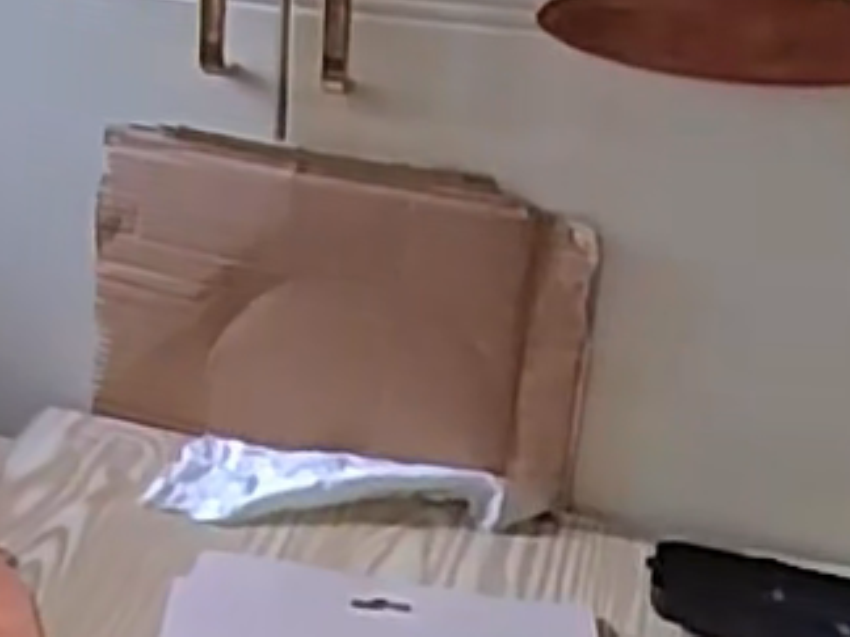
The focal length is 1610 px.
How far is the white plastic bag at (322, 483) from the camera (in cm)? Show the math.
Edge pixels: (154, 479), (505, 488)
True size ≈ 19.0 cm
Apparent size = √((505 − 154)² + (488 − 479)²) = 351 px
Distance from the camera = focal length × true size / apparent size = 1610 × 19.0 / 351 = 87.2 cm
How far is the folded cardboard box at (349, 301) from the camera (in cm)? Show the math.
Edge pixels: (94, 269), (587, 352)
True size ≈ 27.0 cm
Apparent size = √((587 − 94)² + (352 − 269)²) = 500 px
Distance from the camera = focal length × true size / apparent size = 1610 × 27.0 / 500 = 86.9 cm
